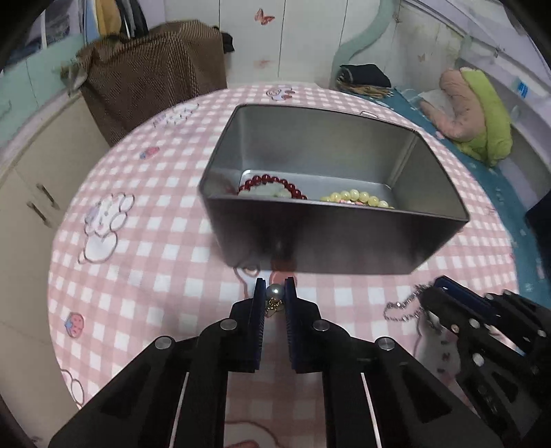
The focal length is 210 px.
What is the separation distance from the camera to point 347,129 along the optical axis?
0.144 metres

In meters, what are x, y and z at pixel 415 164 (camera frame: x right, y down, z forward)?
(0.112, -0.054, 0.140)

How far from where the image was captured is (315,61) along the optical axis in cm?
111.8

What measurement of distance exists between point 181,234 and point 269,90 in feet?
1.000

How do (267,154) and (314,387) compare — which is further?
(267,154)

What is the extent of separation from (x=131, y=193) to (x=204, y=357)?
7.26 inches

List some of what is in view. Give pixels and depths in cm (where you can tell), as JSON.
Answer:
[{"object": "pink-and-white checked tablecloth", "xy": [144, 248], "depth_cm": 14.3}, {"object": "dark red bead bracelet", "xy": [266, 179]}, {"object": "grey pearl", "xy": [274, 292], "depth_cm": 12.5}, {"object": "pink-and-green cushion", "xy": [471, 114]}, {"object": "yellow bead bracelet", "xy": [359, 199]}, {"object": "metal tin", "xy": [331, 237], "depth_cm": 10.2}]

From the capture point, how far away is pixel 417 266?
12.7 centimetres

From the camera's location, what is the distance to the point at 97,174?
194mm

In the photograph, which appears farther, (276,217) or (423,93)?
(423,93)

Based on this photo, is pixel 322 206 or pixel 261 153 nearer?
pixel 322 206

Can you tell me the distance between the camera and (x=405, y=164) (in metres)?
0.157

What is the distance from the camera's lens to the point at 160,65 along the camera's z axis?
467mm

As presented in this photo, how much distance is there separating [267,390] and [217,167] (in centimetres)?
12.6

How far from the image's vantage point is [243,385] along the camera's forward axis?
0.097 meters

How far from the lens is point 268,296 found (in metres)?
0.124

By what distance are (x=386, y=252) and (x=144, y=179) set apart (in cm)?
22.3

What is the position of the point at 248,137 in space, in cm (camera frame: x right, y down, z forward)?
(-2.2, -7.4, 15.6)
